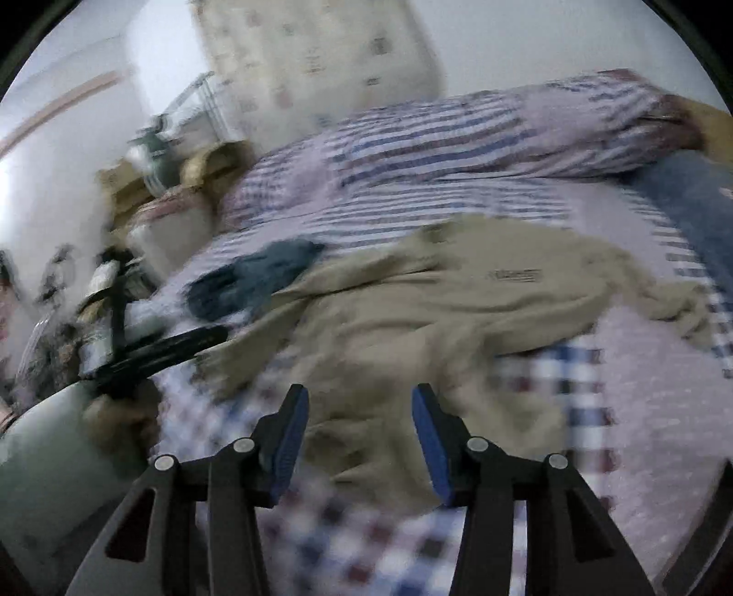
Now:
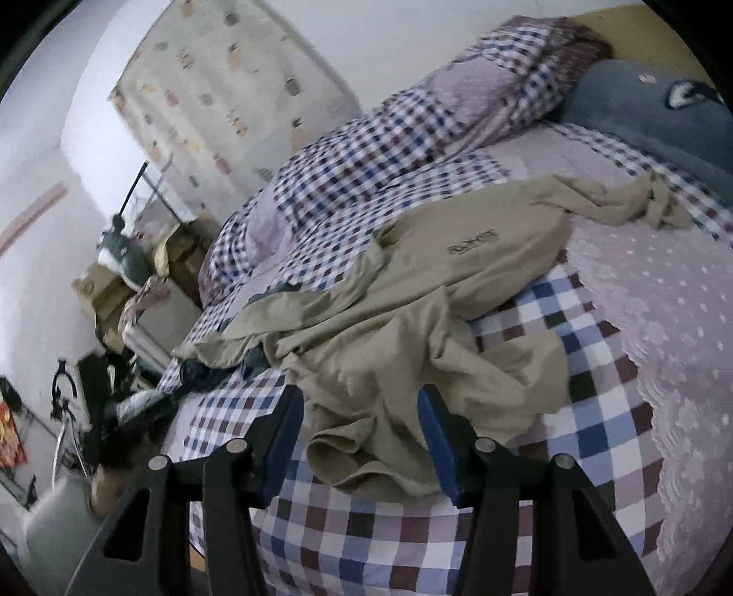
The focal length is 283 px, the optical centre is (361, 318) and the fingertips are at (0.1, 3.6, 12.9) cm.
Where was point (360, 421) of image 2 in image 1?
[364, 422]
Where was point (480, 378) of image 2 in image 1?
[490, 423]
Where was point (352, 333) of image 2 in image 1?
[372, 322]
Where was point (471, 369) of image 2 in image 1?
[484, 411]
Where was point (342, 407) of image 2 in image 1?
[347, 401]
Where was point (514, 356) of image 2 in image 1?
[524, 409]
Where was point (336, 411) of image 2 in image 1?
[340, 404]
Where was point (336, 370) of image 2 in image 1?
[348, 357]
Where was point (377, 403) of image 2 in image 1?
[384, 407]
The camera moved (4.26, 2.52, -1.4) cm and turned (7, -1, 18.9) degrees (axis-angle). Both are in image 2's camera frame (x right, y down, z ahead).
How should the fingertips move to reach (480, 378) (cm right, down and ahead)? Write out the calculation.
Same point in image 1: (490, 423)
Lens distortion: too large to triangulate
Depth: about 20.3 cm
Right of the camera: about 9.3 cm
Down from the camera: about 4.7 cm
Offset = (right, down, depth) - fingertips = (9.3, 4.7, 20.3) - (0.1, 3.6, 12.9) = (9.2, 1.1, 7.4) cm
Between the fingers? no
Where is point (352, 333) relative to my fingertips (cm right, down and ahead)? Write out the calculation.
Same point in image 1: (372, 322)
Lens distortion: small
Corrected for the turn = (372, 322) rotated by (-7, 1, -18.9) degrees = (383, 352)
Parallax in x = 383 - 352 = 31 px
Pixels from centre = 383 - 361 = 22 px
Depth = (focal length * move right - pixels from centre * move ahead) / parallax = (283 * 4.26 - 22 * (-1.4)) / 31 = (1205.58 - (-30.8)) / 31 = 1236.38 / 31 = 39.9 cm
Right of the camera = (x - centre x) * depth / focal length = (352 - 361) * 39.9 / 283 = -1.3 cm
Down from the camera = (y - centre y) * depth / focal length = (333 - 318) * 39.9 / 283 = 2.1 cm
Offset = (right, down, depth) - fingertips = (-1.3, 2.1, 39.9) - (0.1, 3.6, 12.9) = (-1.4, -1.5, 27.0) cm
Between the fingers? no
